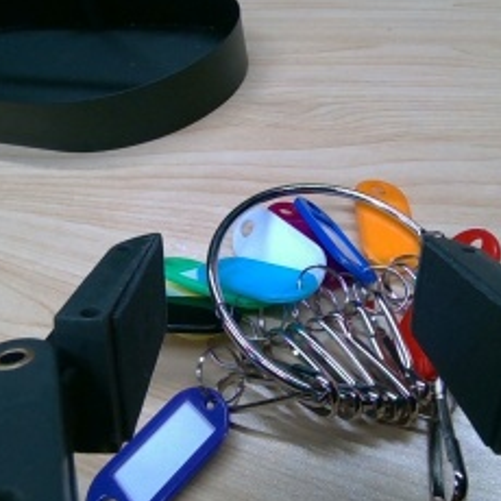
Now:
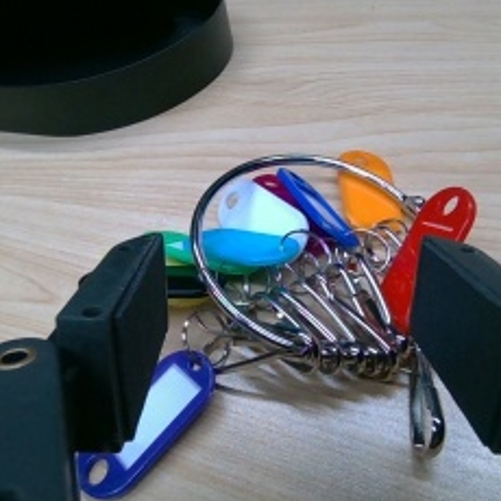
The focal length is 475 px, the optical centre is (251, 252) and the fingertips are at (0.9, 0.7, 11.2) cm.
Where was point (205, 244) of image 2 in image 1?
[221, 274]
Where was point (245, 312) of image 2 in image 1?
[257, 346]
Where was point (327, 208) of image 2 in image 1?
[345, 240]
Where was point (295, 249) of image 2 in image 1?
[313, 285]
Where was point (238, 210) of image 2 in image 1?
[253, 238]
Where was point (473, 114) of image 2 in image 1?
[492, 145]
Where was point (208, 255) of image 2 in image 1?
[223, 287]
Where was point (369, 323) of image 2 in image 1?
[387, 365]
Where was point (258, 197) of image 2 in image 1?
[273, 226]
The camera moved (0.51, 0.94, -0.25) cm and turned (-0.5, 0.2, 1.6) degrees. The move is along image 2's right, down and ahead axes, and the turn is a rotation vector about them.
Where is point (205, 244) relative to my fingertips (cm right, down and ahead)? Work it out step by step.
Match in image 1: (221, 274)
Lens distortion: small
Corrected for the turn = (221, 274) rotated by (0.5, -0.2, -1.6) degrees = (220, 271)
Shift in y = 271 − 244 = 27 px
Pixels from centre = 271 − 252 = 19 px
Depth = (focal length × move down − pixels from centre × move ahead) ÷ shift = (475 × 0.94 − 19 × (-0.25)) ÷ 27 = (446.5 − (-4.75)) ÷ 27 = 451.25 ÷ 27 = 16.7 cm
Right of the camera = (x − centre x) × depth ÷ focal length = (205 − 251) × 16.7 ÷ 475 = -1.6 cm
Down from the camera = (y − centre y) × depth ÷ focal length = (244 − 252) × 16.7 ÷ 475 = -0.3 cm
Offset = (right, down, depth) − fingertips = (-1.6, -0.3, 16.7) − (0.9, 0.7, 11.2) = (-2.5, -1.0, 5.5) cm
Between the fingers? no
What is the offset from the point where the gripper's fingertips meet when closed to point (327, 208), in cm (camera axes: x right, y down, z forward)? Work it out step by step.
Match in image 1: (345, 240)
Lens distortion: small
Corrected for the turn = (345, 240) rotated by (0.5, -0.2, -1.6) degrees = (343, 233)
Shift in y = 233 − 208 = 25 px
Pixels from centre = 233 − 252 = -19 px
Depth = (focal length × move down − pixels from centre × move ahead) ÷ shift = (475 × 0.94 − (-19) × (-0.25)) ÷ 25 = (446.5 − 4.75) ÷ 25 = 441.75 ÷ 25 = 17.7 cm
Right of the camera = (x − centre x) × depth ÷ focal length = (327 − 251) × 17.7 ÷ 475 = 2.8 cm
Down from the camera = (y − centre y) × depth ÷ focal length = (208 − 252) × 17.7 ÷ 475 = -1.6 cm
Offset = (right, down, depth) − fingertips = (2.8, -1.6, 17.7) − (0.9, 0.7, 11.2) = (1.9, -2.3, 6.5) cm
Between the fingers? no
